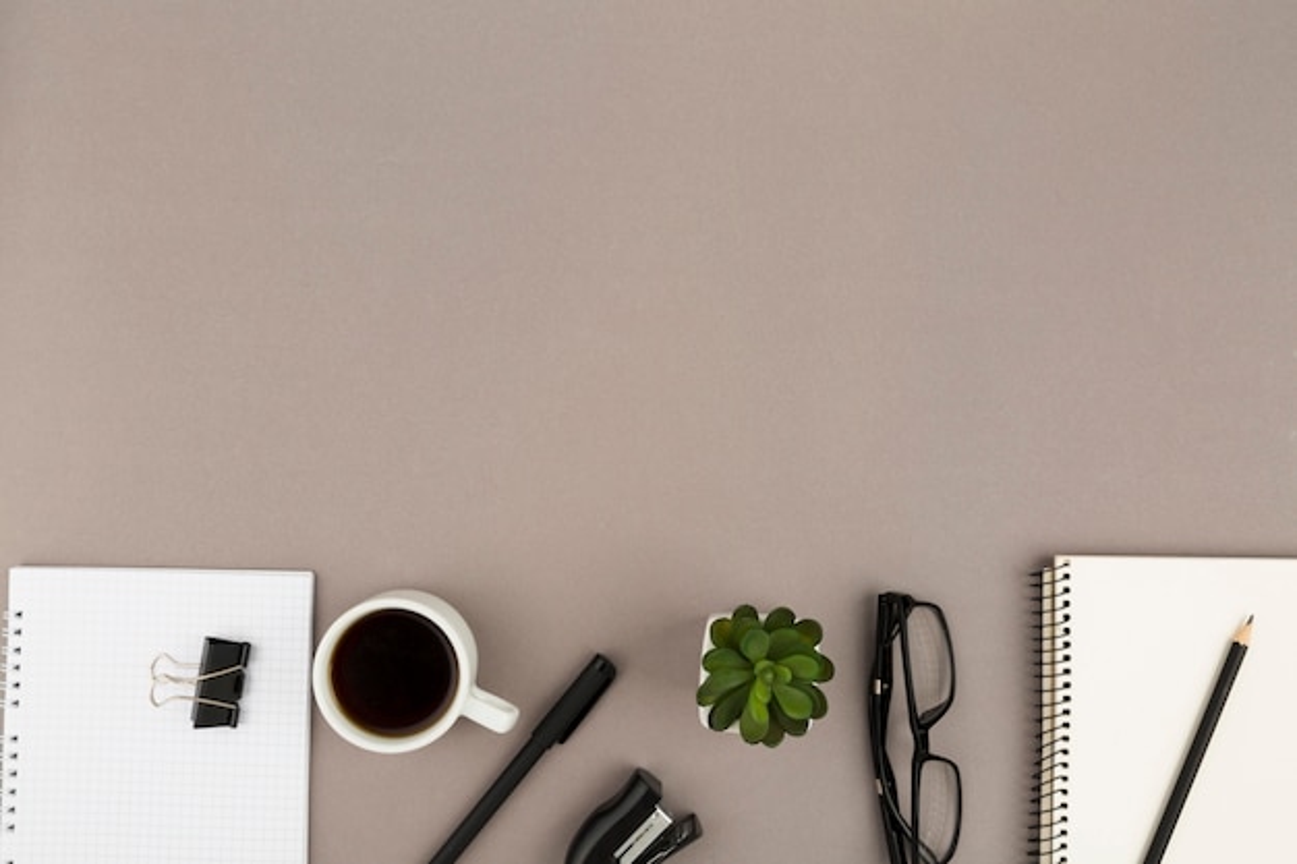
Question: Next: overall length of the eyeglass lens at x=929, y=664.
[A] 87 millimetres
[B] 54 millimetres
Answer: B

Question: Tell me if the white ceramic mug at x=442, y=711 would slide into a 40 millimetres opening without touching the sides.
[A] No
[B] Yes
Answer: A

Question: Figure out the length of the pen clip at x=595, y=693.
[A] 76 millimetres
[B] 43 millimetres
Answer: B

